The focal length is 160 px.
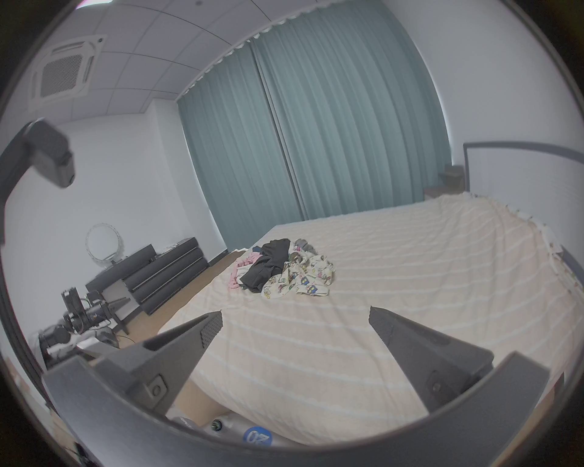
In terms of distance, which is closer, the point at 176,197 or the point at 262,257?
the point at 262,257

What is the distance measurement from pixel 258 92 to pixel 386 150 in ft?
5.161

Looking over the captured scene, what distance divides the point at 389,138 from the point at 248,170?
1.674 m

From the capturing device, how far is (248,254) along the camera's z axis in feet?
4.012

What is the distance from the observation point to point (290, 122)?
4.935ft

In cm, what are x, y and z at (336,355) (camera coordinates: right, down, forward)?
(11.9, 32.3, 34.4)

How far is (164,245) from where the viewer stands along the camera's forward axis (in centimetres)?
203.2

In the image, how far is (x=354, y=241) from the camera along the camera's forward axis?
2.953ft

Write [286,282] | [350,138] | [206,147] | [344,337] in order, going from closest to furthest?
[344,337] → [286,282] → [350,138] → [206,147]

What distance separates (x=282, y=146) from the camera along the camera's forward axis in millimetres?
1645

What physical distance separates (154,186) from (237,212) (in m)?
1.457

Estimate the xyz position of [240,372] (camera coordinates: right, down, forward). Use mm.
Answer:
(-151, 406, 356)

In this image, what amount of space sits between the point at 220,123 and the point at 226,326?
2.346 metres

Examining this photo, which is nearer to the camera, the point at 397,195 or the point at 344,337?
the point at 344,337

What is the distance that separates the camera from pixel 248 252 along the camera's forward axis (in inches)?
49.16

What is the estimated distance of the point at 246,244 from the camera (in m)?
2.529

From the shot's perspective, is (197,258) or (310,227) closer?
(310,227)

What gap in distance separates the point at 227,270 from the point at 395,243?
106.8 cm

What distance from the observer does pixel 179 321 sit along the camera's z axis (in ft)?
2.040

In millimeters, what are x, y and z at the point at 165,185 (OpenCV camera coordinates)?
(-1975, -751, 1998)

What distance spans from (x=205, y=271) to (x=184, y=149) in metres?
2.011

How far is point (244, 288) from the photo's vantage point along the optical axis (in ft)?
2.545

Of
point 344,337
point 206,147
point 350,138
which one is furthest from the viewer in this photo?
point 206,147
